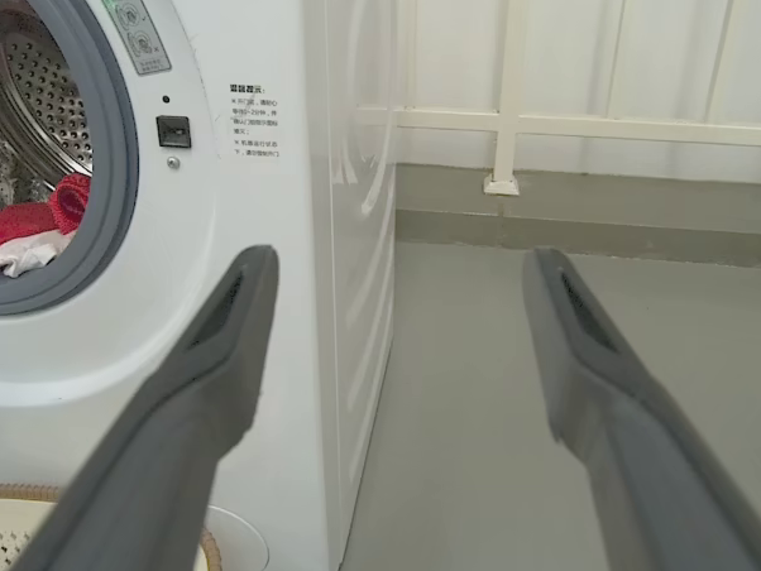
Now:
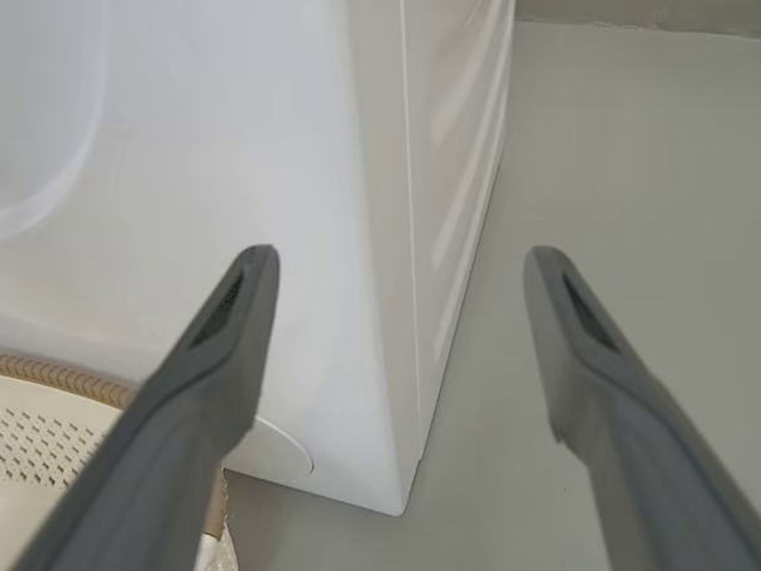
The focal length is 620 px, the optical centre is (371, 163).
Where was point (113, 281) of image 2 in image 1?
hidden
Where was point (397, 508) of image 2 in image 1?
out of view
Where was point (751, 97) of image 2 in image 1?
hidden
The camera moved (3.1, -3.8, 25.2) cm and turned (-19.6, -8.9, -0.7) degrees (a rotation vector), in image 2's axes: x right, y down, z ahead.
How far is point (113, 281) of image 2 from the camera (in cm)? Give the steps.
In image 1: hidden, so can't triangulate
Depth: about 27.8 cm
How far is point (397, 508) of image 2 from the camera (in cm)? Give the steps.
In image 1: out of view, so can't triangulate
Depth: about 36.0 cm
